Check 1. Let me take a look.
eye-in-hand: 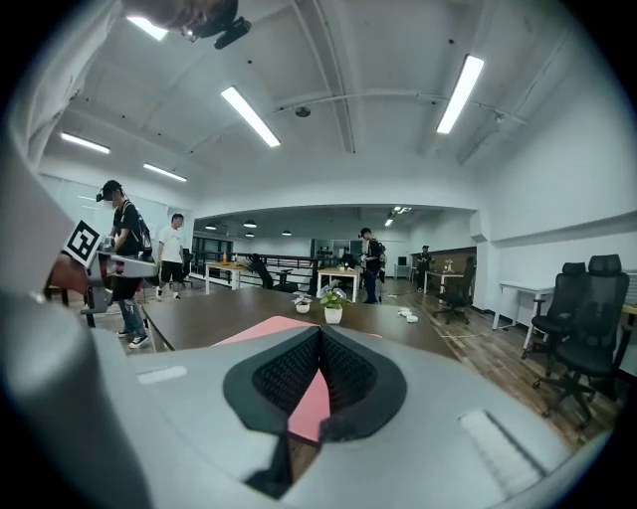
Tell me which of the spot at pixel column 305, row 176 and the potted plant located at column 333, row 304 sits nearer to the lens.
the potted plant located at column 333, row 304

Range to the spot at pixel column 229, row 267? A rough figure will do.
2.3 m

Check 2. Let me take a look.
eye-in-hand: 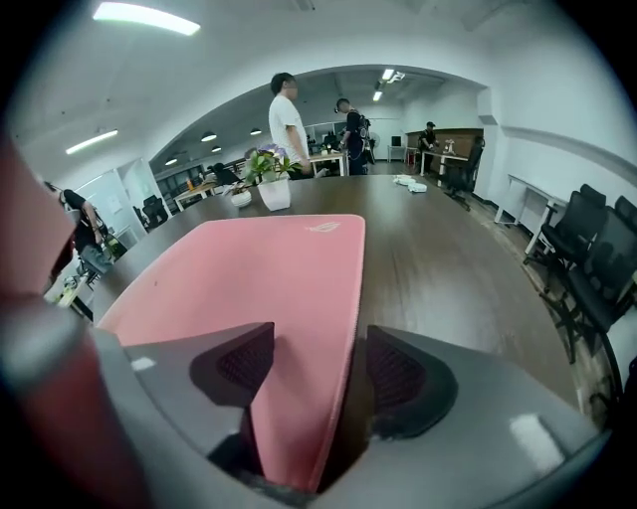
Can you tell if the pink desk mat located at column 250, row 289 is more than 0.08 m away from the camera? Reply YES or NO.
YES

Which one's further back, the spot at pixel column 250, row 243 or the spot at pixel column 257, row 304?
the spot at pixel column 250, row 243

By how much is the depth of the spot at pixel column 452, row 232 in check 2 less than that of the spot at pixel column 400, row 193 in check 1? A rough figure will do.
2.4 m

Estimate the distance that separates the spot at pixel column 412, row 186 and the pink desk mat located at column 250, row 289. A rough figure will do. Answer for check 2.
0.4 m

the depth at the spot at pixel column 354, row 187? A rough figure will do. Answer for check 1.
2.8 m

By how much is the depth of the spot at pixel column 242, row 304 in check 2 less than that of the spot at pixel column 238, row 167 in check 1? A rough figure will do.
3.5 m

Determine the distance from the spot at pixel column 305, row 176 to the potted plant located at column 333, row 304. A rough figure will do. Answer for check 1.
3.2 m

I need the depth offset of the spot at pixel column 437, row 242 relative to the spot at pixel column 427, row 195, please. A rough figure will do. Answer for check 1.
1.6 m

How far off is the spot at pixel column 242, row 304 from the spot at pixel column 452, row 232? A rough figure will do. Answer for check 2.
0.3 m

